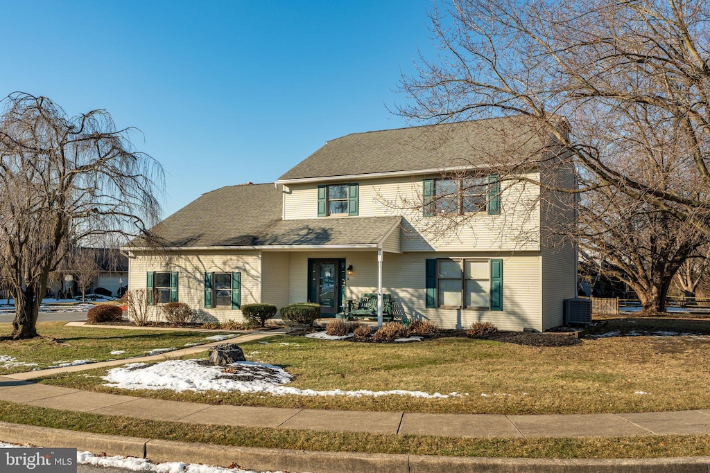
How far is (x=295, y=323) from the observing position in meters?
17.7

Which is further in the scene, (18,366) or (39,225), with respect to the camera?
(39,225)

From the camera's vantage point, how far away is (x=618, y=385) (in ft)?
30.0

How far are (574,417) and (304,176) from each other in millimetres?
14128

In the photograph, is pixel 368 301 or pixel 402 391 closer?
pixel 402 391

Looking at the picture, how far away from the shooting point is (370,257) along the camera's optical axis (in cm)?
1866

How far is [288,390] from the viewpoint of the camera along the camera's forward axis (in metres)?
8.47

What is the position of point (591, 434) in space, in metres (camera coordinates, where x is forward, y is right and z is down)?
(6.27, 2.73, 2.29)

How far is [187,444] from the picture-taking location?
5902 mm

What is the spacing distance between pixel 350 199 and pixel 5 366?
1134 centimetres

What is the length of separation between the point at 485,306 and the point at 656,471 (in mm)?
11762

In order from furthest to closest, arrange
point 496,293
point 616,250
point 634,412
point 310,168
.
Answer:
point 616,250
point 310,168
point 496,293
point 634,412

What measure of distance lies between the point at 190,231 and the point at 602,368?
52.5 feet

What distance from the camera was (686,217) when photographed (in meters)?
11.9

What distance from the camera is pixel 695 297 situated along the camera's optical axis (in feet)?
121

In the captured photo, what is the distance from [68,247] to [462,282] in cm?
1164

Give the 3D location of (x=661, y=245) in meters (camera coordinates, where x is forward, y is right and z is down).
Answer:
(25.52, 14.38, 0.42)

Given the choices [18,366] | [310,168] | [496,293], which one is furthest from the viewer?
[310,168]

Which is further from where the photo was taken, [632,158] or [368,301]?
[368,301]

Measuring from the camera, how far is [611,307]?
27.5 m

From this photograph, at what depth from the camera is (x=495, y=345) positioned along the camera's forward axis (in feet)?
46.3

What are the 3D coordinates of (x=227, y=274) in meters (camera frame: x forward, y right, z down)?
(19.80, -4.66, 1.39)

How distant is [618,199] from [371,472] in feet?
40.5
